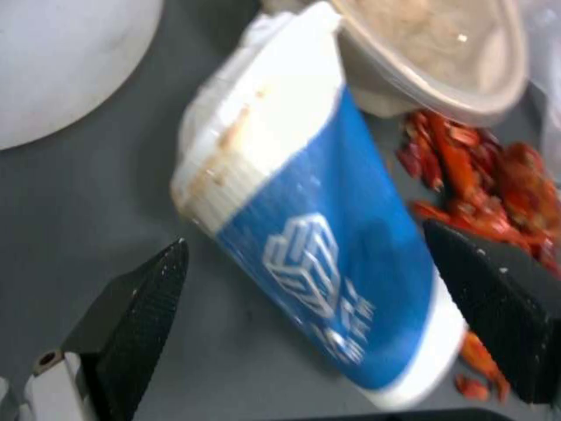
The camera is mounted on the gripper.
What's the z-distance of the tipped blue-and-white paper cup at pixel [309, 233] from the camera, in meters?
0.102

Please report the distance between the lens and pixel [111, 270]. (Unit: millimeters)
147

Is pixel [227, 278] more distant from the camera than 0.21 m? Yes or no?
No.

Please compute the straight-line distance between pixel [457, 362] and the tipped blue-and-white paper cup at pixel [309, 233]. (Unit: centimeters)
15.0

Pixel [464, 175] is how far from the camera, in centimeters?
20.3

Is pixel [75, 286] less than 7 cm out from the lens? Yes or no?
No.

